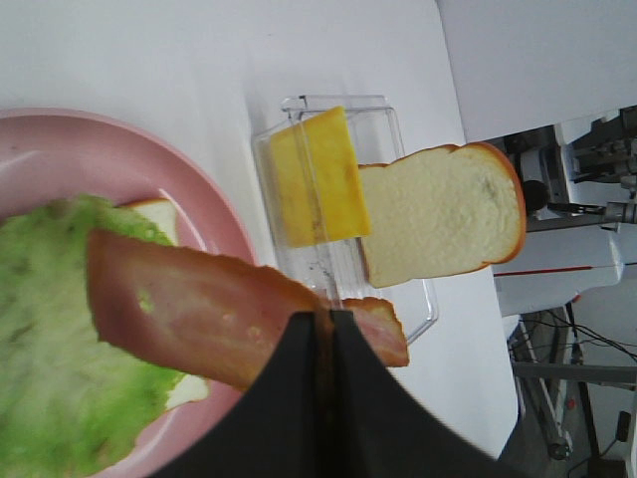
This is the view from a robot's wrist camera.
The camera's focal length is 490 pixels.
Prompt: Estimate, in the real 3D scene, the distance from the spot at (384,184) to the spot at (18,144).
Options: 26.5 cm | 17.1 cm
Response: 26.5 cm

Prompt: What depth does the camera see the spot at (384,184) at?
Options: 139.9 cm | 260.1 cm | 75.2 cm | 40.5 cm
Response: 40.5 cm

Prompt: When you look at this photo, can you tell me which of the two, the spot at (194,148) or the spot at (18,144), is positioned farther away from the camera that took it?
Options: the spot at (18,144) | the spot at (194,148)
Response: the spot at (194,148)

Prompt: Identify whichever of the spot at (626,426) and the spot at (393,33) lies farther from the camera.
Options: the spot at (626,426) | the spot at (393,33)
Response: the spot at (626,426)

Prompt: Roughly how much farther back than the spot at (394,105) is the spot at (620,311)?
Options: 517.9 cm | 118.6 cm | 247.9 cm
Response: 247.9 cm

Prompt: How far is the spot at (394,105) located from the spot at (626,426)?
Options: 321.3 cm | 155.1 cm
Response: 155.1 cm

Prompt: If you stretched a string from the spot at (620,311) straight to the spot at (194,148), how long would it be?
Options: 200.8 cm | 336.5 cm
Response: 336.5 cm

